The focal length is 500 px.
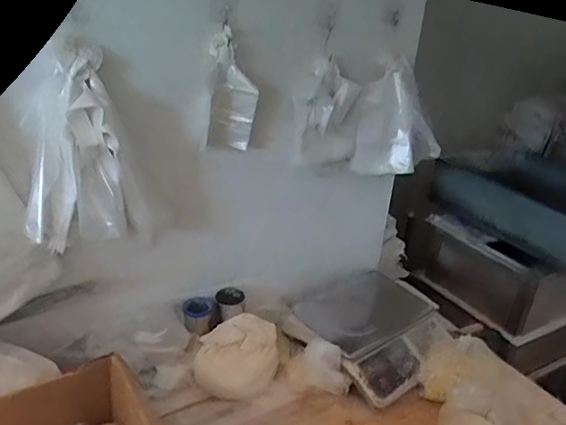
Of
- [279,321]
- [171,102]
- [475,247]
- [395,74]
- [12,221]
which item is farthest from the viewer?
[475,247]

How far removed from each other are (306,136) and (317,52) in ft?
0.601

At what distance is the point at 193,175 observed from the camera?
1.066 meters

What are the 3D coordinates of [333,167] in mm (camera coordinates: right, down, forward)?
(127, -113, 1250)

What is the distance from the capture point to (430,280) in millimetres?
1817

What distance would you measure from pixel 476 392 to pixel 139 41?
3.330 ft

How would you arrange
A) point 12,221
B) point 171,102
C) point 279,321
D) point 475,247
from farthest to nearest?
1. point 475,247
2. point 279,321
3. point 171,102
4. point 12,221

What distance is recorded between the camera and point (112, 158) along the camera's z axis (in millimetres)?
845

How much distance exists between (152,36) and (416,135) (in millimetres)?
634

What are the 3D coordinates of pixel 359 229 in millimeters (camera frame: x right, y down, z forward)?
(212, 46, 1383)

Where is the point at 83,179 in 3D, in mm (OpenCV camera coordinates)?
(-338, -55, 843)

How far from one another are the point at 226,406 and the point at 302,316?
0.294 meters

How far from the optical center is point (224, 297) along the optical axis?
1199mm

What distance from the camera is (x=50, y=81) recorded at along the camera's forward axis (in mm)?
844

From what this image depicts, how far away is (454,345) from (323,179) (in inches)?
19.54

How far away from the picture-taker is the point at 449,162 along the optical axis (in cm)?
184.4

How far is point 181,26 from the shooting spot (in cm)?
96.0

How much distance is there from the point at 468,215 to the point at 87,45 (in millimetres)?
1389

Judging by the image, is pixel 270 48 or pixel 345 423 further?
pixel 270 48

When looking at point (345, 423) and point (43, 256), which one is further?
point (345, 423)

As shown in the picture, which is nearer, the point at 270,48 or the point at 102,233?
the point at 102,233

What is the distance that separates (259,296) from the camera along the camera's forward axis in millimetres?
1291

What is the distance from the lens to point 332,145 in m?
1.205
